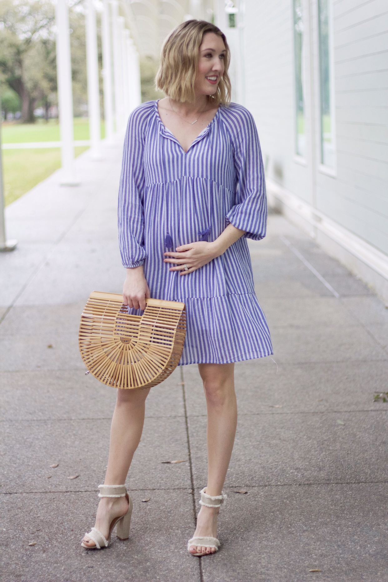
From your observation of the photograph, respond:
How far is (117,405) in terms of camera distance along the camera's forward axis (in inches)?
99.7

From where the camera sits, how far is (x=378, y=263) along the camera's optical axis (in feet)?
20.0

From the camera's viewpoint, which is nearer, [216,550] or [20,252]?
[216,550]

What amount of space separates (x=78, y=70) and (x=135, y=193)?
55436mm

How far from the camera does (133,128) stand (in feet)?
7.86

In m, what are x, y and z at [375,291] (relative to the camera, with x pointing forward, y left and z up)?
(6.26, -1.67, 0.00)

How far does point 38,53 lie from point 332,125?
167 ft

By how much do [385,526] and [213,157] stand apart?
1.54m

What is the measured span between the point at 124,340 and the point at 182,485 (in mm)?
926

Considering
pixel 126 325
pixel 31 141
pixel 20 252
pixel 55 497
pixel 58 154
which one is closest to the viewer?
pixel 126 325

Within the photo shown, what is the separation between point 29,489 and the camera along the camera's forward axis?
9.62 feet

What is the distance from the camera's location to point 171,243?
2.40 m

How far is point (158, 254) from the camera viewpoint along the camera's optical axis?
2.43 meters

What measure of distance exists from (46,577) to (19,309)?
12.6ft

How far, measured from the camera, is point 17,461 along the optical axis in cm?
320

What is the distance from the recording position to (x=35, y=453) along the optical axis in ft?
10.8

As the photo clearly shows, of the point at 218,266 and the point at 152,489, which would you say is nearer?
the point at 218,266

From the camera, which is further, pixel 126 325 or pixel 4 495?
pixel 4 495

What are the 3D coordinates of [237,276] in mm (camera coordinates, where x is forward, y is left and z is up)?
(2469, -158, 52)

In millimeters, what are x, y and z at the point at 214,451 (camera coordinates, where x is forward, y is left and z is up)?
(2514, -76, -598)

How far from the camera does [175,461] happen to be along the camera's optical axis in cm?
318

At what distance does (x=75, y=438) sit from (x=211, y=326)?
140cm

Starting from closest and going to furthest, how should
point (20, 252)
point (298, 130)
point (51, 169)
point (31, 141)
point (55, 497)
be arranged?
point (55, 497) → point (20, 252) → point (298, 130) → point (51, 169) → point (31, 141)
